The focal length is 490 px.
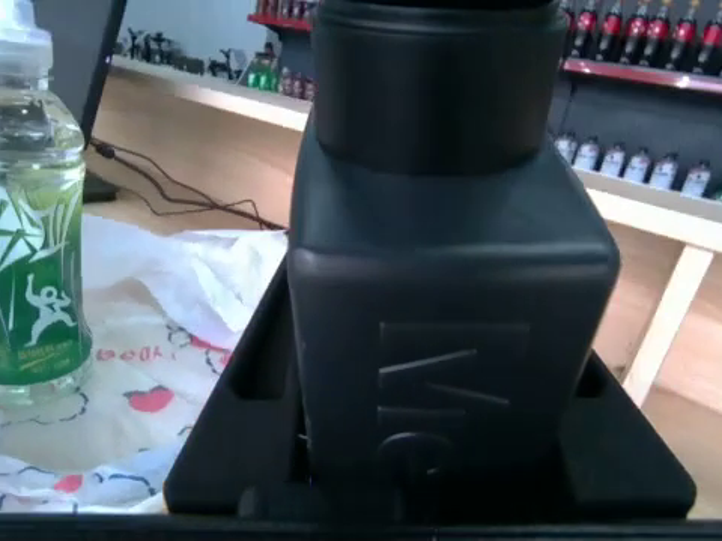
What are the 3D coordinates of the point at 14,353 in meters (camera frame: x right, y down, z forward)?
(-0.206, 0.050, 0.291)

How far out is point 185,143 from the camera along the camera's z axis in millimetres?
772

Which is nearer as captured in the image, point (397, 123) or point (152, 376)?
point (397, 123)

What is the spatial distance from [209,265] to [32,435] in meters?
0.194

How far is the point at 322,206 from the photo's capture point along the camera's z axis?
0.196 feet

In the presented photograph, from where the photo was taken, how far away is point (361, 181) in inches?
2.51

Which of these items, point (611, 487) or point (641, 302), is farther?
point (641, 302)

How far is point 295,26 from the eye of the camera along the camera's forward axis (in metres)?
2.209

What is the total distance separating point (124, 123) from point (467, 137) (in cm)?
93.2

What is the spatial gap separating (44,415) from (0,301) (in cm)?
8.5

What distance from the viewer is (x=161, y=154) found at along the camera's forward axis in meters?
0.814

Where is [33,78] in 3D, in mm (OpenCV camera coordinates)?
(-170, -100, 255)

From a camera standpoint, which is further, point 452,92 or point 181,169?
point 181,169

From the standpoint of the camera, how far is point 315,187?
0.210ft

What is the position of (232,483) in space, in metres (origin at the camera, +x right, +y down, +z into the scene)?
(-0.018, 0.030, 0.068)

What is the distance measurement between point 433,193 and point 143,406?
0.334m

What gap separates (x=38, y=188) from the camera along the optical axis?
0.861 feet

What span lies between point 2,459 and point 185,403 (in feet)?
0.351

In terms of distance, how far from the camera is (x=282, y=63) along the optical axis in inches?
96.00

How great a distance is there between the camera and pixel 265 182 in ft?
2.293

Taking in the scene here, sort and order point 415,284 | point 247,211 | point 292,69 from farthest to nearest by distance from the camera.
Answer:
point 292,69 > point 247,211 > point 415,284

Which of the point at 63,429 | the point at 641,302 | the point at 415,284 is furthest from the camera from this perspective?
the point at 641,302
